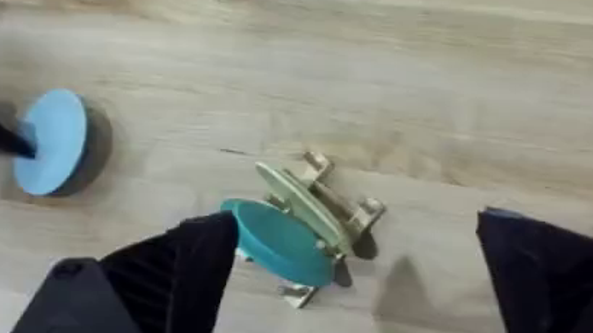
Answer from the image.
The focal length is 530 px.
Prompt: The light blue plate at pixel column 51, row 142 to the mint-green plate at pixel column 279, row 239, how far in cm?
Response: ~30.3 cm

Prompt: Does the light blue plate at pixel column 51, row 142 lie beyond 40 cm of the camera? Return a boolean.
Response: true

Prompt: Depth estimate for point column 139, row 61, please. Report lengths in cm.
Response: ~61.4 cm

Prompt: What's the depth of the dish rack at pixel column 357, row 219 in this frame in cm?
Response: ~49.6 cm

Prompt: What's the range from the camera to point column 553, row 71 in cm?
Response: ~49.8 cm

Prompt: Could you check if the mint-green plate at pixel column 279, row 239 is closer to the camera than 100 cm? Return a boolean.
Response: true

